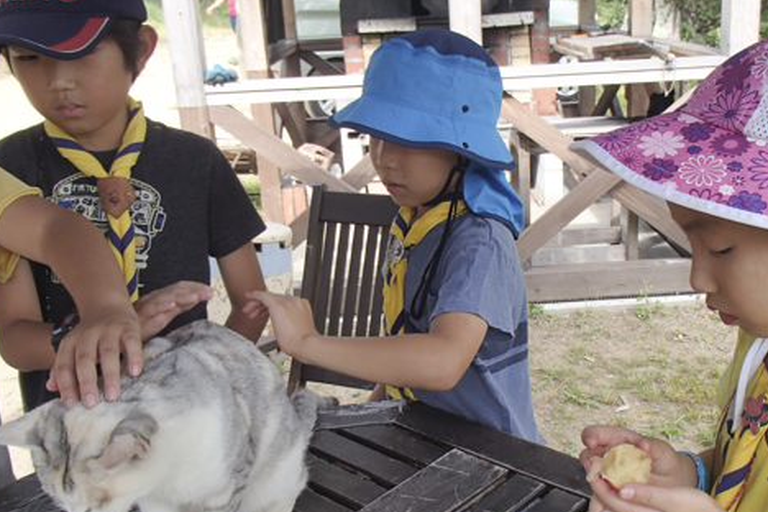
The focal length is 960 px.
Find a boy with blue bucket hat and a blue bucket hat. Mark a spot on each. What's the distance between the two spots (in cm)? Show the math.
Boy with blue bucket hat: at (435, 240), depth: about 143.6 cm
Blue bucket hat: at (442, 112), depth: about 134.4 cm
Offset in the image plane: about 17.4 cm
Depth offset = 143.6 - 134.4 = 9.2 cm
Distance = sqrt(offset in the image plane^2 + depth offset^2) = sqrt(17.4^2 + 9.2^2) = 19.7 cm
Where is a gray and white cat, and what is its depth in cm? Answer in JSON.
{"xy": [181, 453], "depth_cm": 104.9}
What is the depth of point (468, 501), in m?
1.146
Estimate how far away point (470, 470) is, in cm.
121.3
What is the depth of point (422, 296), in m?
1.419
